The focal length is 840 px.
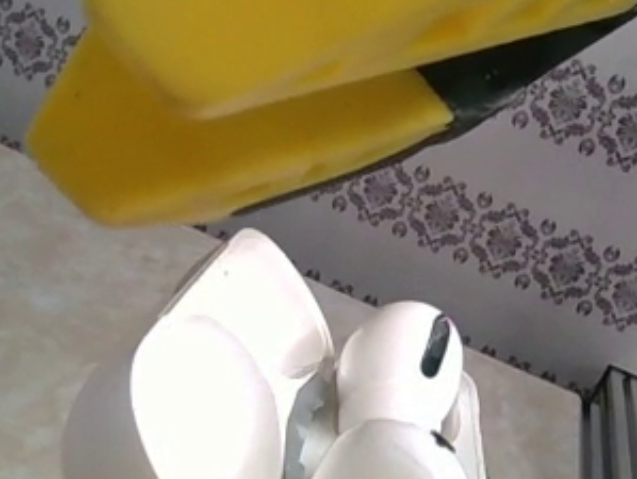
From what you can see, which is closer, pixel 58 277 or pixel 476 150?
pixel 58 277

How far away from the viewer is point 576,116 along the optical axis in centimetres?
68.2

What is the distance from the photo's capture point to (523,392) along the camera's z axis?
0.651m

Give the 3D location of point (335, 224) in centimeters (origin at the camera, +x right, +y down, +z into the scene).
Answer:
(1.7, -1.3, 77.4)

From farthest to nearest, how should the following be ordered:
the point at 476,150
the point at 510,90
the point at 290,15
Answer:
the point at 476,150, the point at 510,90, the point at 290,15

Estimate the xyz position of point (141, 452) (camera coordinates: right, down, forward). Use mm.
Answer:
(-13, 16, 63)

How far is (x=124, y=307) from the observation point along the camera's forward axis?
1.927 feet

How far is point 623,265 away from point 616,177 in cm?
7.8

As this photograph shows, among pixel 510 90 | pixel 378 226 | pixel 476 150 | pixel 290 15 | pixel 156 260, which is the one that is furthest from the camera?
pixel 378 226

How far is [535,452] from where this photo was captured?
584 mm

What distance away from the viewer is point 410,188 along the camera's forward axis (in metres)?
0.743

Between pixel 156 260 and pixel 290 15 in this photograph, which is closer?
pixel 290 15

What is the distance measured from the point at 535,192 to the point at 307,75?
0.668 meters

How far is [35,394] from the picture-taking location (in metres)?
0.480

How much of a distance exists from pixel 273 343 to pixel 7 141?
81.5 centimetres

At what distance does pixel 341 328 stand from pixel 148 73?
0.588 metres

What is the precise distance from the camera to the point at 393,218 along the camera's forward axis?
0.756 metres

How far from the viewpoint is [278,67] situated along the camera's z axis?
2.72 inches

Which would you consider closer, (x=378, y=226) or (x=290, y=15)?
(x=290, y=15)

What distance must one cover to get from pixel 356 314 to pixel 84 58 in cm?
58.8

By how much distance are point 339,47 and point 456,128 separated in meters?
0.075

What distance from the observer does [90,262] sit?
2.055ft

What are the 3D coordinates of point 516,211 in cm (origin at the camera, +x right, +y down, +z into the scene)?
(17.3, -2.4, 72.2)
